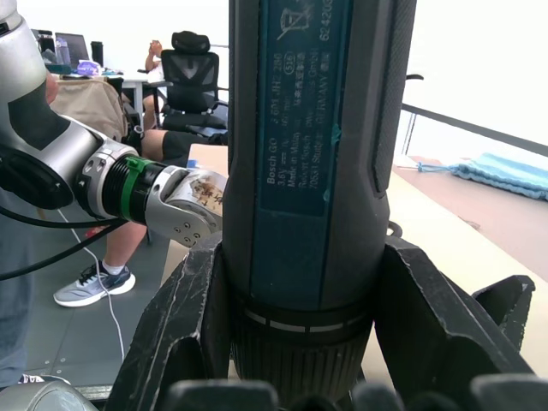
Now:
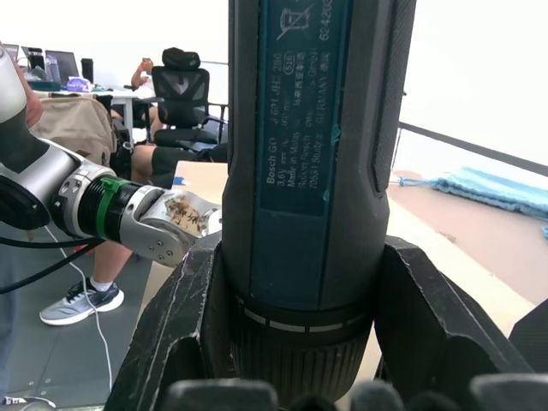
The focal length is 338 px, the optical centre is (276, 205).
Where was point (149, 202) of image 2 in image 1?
[174, 183]
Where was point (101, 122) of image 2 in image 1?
[112, 105]
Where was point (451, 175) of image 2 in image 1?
[472, 162]
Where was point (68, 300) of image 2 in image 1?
[81, 283]
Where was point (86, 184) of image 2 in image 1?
[111, 163]
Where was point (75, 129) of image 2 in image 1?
[87, 112]
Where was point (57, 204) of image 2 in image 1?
[82, 183]
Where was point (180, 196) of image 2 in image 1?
[205, 177]
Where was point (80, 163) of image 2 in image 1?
[103, 141]
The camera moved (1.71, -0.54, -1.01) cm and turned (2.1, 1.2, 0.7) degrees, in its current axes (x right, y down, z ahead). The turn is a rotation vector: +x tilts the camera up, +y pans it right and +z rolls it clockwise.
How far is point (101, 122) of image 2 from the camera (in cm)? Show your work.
Match in image 1: (112, 105)
Lens distortion: small
With the camera's turn undone = (112, 105) rotated by (-2.1, -1.2, -0.7) degrees = (104, 119)
Parallax in x = 104 - 101 = 3 px, too small to triangulate
Depth ≈ 115.6 cm
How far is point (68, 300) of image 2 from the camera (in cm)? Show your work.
Match in image 1: (81, 283)
Lens distortion: small
With the camera's turn undone = (81, 283) rotated by (-2.1, -1.2, -0.7) degrees = (71, 300)
Parallax in x = 71 - 68 = 3 px, too small to triangulate
Depth ≈ 117.2 cm
